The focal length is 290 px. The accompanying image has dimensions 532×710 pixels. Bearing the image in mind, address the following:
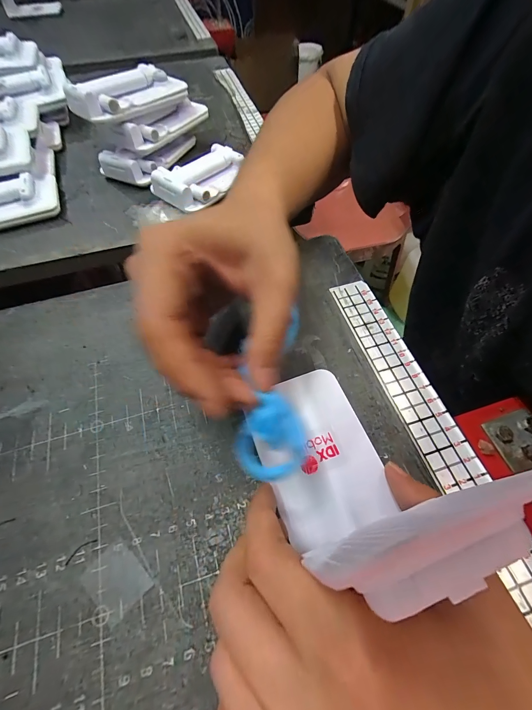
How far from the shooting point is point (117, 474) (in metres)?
0.180

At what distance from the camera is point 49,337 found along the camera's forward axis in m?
0.230

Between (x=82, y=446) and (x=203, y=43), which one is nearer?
(x=82, y=446)

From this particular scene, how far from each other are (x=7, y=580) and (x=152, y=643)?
8.5 cm

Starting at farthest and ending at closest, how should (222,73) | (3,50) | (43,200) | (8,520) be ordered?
(222,73)
(3,50)
(43,200)
(8,520)

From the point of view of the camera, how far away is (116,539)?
0.164m

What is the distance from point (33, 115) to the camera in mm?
352

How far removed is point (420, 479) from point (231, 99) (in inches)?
21.19

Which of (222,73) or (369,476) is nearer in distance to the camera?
(369,476)

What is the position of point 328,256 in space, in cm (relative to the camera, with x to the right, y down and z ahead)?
(5.8, -9.2, 27.2)

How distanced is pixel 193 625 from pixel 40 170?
43.0cm

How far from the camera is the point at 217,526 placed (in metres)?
0.165

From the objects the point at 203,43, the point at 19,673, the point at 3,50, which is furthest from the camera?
the point at 203,43

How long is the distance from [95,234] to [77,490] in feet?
0.781

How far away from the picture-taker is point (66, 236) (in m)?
0.290

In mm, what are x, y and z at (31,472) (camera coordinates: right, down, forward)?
(-145, 72, 181)

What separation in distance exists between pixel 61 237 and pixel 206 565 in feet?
1.028

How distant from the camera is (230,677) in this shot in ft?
0.349

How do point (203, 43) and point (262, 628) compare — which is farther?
point (203, 43)

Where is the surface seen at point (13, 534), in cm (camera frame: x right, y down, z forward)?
(-14.3, 10.1, 16.6)

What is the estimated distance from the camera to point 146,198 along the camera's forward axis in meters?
0.312

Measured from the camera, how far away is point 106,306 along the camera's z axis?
244 mm

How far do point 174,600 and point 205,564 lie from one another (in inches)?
0.83
